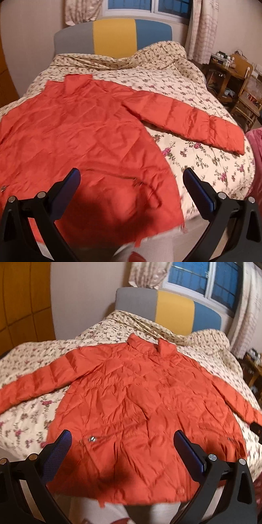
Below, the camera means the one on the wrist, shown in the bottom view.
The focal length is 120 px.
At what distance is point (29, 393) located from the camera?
270 millimetres

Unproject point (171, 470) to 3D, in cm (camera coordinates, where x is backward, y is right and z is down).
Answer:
(-19.0, 7.8, 14.1)

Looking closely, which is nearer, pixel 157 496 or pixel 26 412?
pixel 157 496

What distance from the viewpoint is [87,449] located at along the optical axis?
202 mm

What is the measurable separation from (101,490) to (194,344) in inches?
51.85

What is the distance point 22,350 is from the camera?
49.1 centimetres

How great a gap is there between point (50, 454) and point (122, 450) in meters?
0.164

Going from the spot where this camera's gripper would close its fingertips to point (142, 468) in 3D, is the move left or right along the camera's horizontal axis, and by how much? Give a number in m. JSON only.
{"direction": "right", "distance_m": 0.030}

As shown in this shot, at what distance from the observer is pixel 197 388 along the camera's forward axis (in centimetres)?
36.6

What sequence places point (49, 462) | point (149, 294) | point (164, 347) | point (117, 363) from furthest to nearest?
point (149, 294) → point (164, 347) → point (117, 363) → point (49, 462)

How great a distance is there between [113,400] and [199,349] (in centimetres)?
116.7

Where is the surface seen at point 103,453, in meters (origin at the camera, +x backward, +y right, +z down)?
(-0.202, -0.048, 0.110)

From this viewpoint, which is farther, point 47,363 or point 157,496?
point 47,363

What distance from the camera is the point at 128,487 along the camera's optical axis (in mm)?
169

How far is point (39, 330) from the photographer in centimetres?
107.5

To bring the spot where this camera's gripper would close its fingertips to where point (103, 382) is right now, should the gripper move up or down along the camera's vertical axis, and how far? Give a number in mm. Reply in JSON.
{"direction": "up", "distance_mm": 67}

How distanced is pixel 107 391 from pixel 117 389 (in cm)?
2.4

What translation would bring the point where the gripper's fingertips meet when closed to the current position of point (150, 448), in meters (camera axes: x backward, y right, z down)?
(-0.084, 0.046, 0.063)

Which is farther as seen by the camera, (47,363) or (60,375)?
(47,363)

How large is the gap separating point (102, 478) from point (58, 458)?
143mm

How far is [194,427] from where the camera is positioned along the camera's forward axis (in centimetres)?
26.4

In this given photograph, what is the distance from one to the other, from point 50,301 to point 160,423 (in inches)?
74.61

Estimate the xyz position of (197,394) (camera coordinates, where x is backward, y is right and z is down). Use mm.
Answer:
(-347, 207, 3)

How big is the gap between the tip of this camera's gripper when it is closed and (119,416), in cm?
13.3

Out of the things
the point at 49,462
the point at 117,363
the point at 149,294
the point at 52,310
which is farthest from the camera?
the point at 52,310

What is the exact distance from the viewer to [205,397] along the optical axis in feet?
1.130

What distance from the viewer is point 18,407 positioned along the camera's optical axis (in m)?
0.254
